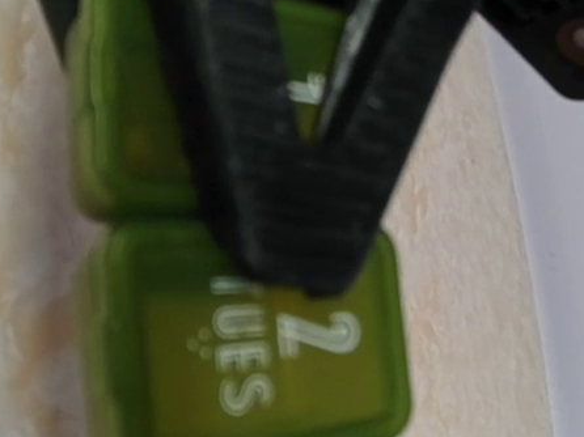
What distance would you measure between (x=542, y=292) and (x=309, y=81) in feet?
2.06

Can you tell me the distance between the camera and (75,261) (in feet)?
0.81

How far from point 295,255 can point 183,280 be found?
1.2 centimetres

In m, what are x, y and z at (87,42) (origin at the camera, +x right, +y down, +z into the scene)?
(-0.021, -0.018, 0.067)

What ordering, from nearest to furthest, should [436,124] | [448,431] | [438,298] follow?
[448,431], [438,298], [436,124]

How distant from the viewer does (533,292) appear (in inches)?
24.30

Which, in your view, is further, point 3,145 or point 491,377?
point 491,377

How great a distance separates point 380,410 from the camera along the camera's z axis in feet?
0.26

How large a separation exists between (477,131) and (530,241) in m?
0.14

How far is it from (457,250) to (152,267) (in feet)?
1.53

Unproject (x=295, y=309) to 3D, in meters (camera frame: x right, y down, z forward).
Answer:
(0.000, 0.010, 0.073)

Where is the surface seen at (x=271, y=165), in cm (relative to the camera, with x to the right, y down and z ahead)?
(-0.2, -0.5, 6.6)

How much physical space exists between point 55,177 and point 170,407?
0.674 feet

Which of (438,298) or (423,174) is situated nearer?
(438,298)

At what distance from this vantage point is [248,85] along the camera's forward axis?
0.213 feet

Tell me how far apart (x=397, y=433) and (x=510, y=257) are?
1.773ft

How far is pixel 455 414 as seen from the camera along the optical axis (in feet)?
1.45

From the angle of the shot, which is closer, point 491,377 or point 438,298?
point 438,298

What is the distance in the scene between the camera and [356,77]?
0.07 metres

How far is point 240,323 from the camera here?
0.224 feet

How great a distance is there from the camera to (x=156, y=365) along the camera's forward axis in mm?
63

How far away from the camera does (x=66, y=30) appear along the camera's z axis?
97mm

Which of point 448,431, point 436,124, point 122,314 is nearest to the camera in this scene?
point 122,314
